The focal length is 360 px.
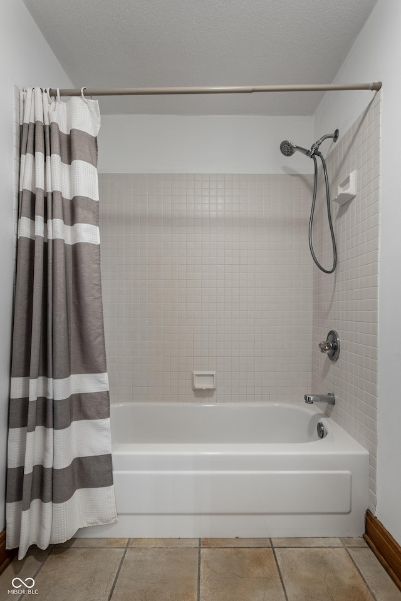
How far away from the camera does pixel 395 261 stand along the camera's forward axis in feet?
4.85

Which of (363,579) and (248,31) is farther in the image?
(248,31)

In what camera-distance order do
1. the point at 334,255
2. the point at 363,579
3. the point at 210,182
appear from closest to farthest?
1. the point at 363,579
2. the point at 334,255
3. the point at 210,182

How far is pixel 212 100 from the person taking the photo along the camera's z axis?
2.33 metres

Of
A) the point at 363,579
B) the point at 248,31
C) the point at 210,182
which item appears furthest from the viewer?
the point at 210,182

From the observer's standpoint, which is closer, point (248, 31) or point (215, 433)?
point (248, 31)

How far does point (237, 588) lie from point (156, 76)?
2.57 metres

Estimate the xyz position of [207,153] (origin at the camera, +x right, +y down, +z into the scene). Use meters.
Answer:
(0.05, -1.02, 2.53)

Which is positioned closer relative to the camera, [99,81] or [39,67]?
[39,67]

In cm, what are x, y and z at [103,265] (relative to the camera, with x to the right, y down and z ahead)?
(-67, -25, 253)

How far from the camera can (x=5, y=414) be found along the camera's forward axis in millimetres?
1521

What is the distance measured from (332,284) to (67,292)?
1.49 m

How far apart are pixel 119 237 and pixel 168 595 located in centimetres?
198

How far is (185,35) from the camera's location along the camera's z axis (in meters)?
1.81

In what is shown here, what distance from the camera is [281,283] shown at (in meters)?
2.54

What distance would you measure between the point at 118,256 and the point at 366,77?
1748 millimetres

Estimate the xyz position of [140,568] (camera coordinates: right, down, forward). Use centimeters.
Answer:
(-24, 108, 147)

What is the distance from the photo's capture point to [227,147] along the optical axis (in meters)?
2.53

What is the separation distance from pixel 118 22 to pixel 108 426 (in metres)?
1.89

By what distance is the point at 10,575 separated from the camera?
1.42 meters

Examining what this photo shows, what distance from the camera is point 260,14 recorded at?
1.66 meters

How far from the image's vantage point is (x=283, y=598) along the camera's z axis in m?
1.32

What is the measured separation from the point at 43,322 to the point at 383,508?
167 centimetres
